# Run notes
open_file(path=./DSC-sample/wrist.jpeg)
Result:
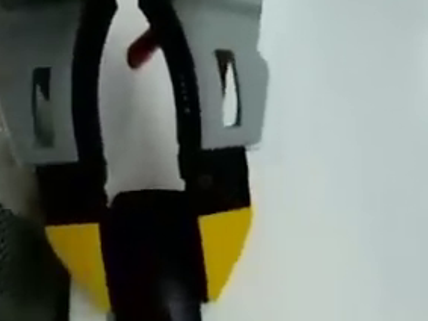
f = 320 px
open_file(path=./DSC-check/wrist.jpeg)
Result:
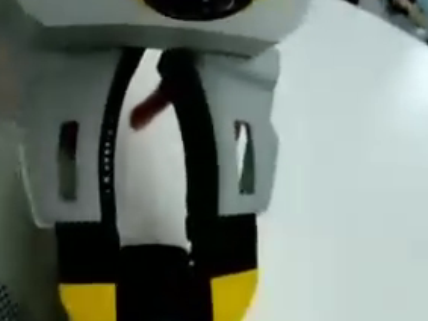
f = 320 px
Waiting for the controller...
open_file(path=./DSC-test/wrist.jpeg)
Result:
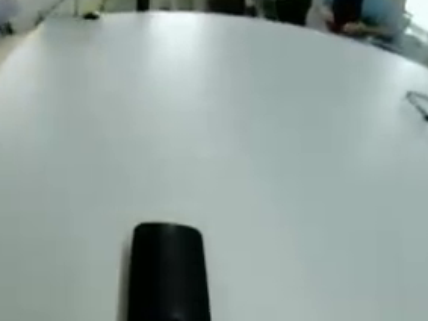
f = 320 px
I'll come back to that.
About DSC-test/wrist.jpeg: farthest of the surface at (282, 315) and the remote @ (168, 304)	surface at (282, 315)
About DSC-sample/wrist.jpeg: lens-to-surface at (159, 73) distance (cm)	20.5
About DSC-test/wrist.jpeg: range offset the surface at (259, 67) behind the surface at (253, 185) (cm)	20.8
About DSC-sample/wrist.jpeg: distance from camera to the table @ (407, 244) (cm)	17.1
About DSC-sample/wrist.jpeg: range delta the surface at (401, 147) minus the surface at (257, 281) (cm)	6.4
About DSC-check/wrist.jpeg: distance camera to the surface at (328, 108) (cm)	29.9
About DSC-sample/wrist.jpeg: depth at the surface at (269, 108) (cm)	20.3
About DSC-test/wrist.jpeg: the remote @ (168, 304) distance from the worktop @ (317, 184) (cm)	15.8
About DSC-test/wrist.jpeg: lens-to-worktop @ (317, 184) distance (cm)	23.5
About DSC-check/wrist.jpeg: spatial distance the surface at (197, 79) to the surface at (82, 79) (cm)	3.6
